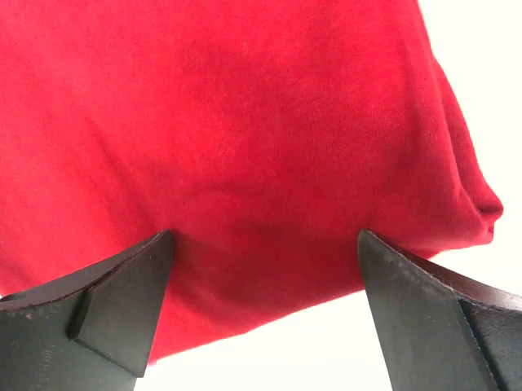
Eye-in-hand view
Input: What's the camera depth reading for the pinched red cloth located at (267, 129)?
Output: 5.2 inches
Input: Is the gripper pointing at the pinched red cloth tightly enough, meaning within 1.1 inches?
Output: No
